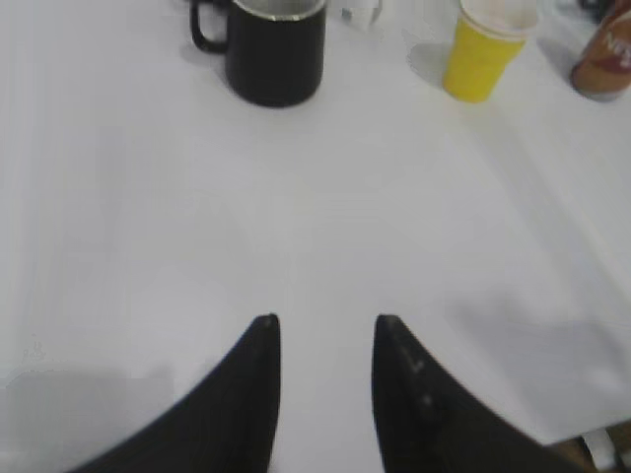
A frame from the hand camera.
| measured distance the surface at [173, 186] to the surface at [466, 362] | 24.5 centimetres. |
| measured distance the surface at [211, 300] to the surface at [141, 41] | 28.8 centimetres. |
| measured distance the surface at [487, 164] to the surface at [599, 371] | 18.5 centimetres. |
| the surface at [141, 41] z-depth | 47.1 centimetres. |
